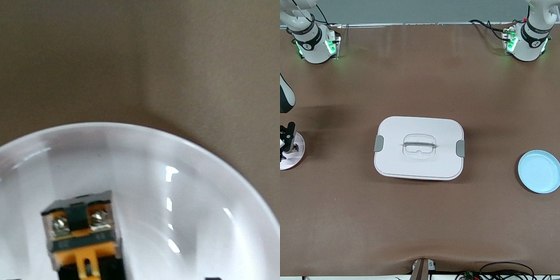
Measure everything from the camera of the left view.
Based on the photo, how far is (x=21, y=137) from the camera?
0.148m

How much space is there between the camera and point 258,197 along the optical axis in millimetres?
156

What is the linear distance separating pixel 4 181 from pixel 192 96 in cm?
9.9

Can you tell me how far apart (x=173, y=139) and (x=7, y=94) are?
0.080 m

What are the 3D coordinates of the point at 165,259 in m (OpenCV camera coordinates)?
(0.013, 0.062, 0.171)

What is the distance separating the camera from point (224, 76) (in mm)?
163

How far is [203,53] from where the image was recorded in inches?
6.34

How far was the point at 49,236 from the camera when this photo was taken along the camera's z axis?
13.4 centimetres

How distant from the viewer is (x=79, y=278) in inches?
5.23

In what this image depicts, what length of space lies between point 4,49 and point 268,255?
0.528 feet

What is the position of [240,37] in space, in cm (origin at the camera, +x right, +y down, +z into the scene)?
(4.7, -4.7, 16.1)

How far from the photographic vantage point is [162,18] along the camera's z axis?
15.8cm

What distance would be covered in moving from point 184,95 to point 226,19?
0.127ft

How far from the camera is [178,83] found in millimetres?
163

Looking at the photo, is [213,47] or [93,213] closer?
[93,213]

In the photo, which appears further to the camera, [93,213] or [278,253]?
[278,253]

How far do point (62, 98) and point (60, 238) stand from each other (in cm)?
6.5

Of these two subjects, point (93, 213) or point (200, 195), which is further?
point (200, 195)

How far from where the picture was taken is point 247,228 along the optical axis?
16.6 centimetres

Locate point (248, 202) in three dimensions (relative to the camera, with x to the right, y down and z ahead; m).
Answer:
(0.052, 0.030, 0.160)

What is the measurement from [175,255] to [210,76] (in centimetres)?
9.0
